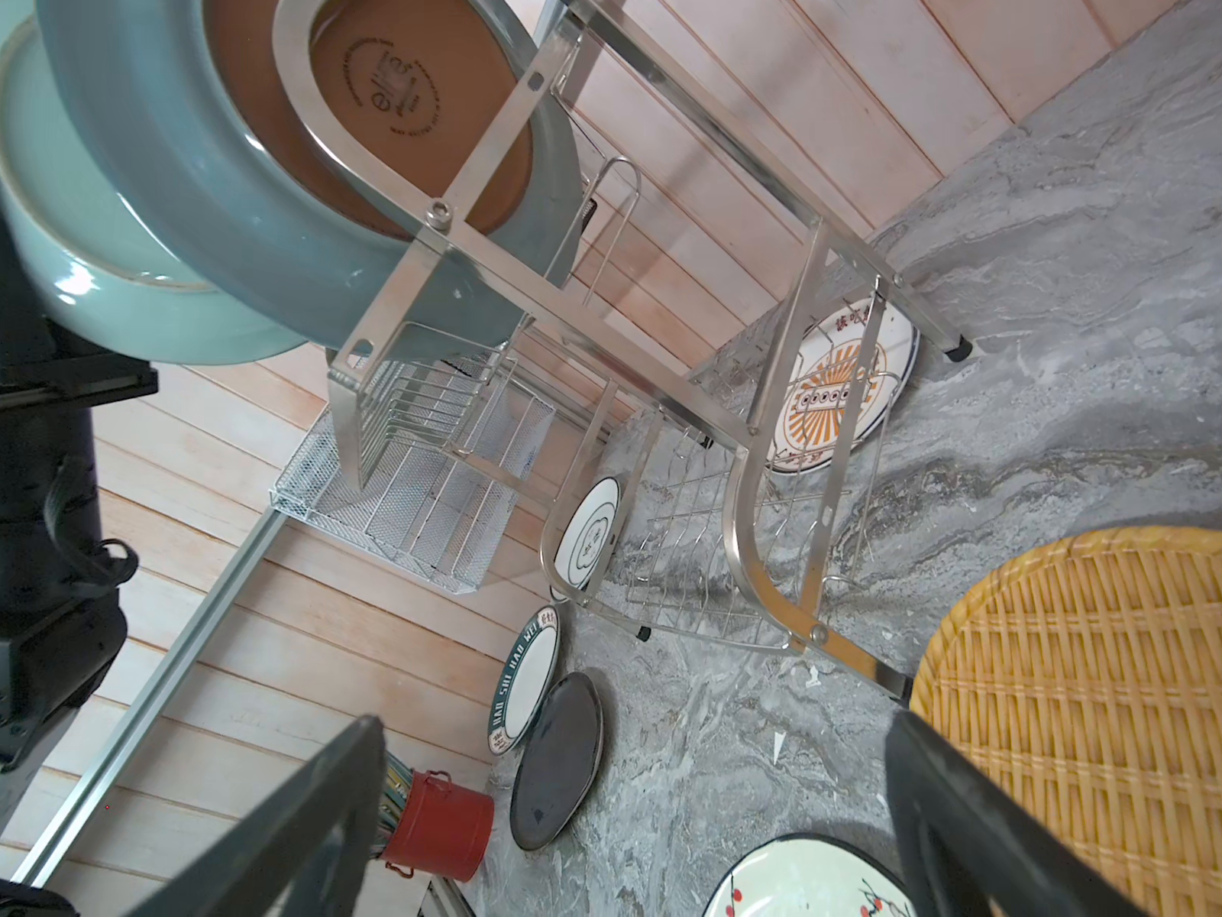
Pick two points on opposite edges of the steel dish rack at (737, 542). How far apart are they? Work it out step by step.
Actual size ≈ 40.9 cm
Opposite edges: (541, 561), (666, 54)
Apparent size = √((666 - 541)² + (561 - 54)²) = 522 px
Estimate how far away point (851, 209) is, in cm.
57.0
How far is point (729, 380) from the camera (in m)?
0.686
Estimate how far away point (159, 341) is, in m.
0.247
